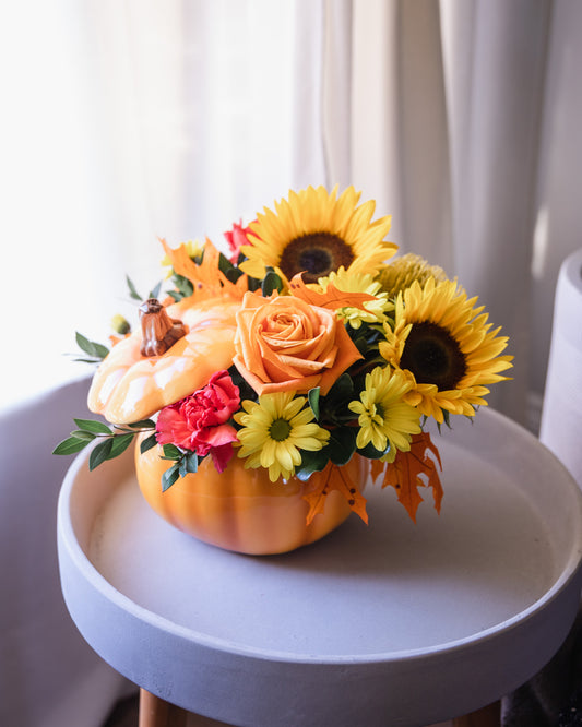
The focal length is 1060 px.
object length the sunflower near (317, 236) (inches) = 4.6
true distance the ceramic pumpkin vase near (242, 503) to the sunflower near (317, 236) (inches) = 8.6
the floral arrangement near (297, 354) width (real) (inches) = 11.7
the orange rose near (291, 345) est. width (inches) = 3.3
